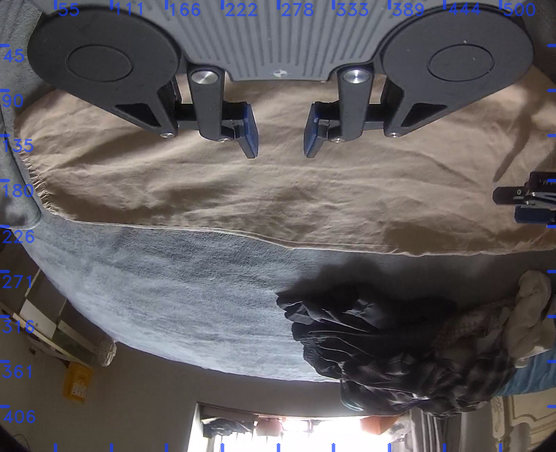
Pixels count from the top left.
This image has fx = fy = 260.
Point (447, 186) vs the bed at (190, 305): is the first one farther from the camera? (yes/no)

No.

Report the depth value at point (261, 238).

About 26.9 centimeters.

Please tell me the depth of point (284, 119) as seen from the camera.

About 19.0 centimeters.

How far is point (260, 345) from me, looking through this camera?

About 55.6 centimeters.

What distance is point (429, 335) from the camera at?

About 34.6 centimeters.

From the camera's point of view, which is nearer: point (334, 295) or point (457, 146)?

Point (457, 146).

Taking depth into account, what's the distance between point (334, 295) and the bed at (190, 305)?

About 26.1 centimeters.

